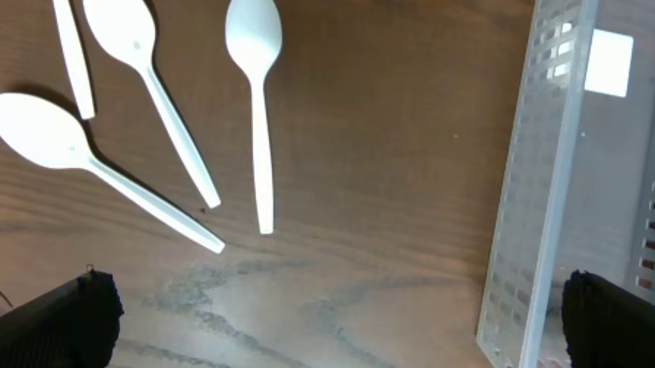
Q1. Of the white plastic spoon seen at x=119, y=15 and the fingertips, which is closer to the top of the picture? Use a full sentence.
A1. The white plastic spoon seen at x=119, y=15 is closer to the top edge than the fingertips.

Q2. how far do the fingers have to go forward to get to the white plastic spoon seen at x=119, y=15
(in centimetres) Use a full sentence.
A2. For the fingertips to be even with the white plastic spoon seen at x=119, y=15, the arm must advance 23.8 centimetres.

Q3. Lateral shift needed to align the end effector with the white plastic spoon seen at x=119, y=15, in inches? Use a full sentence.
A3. Taken left-right from the claw, the white plastic spoon seen at x=119, y=15 is located 5.5 inches left.

